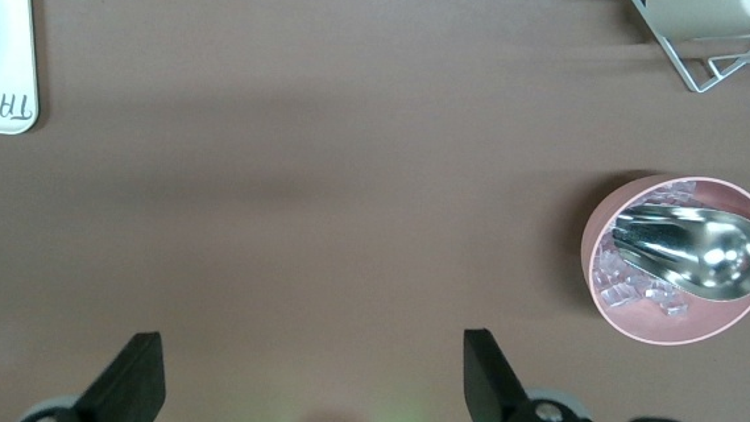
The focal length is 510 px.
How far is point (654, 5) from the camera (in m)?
0.510
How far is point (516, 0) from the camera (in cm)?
56.9
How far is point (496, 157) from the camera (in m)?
0.613
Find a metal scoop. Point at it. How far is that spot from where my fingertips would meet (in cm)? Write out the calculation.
Where the fingertips would meet: pixel (314, 338), depth ≈ 16.4 cm
Metal scoop: pixel (709, 252), depth ≈ 54.3 cm
Forward = object depth - fingertip depth = 54.3 - 16.4 = 37.9 cm
Right of the fingertips ≈ 39.9 cm
Down from the fingertips ≈ 4.8 cm
Total distance = √(forward² + right² + down²) = √(37.9² + 39.9² + 4.8²) = 55.2 cm
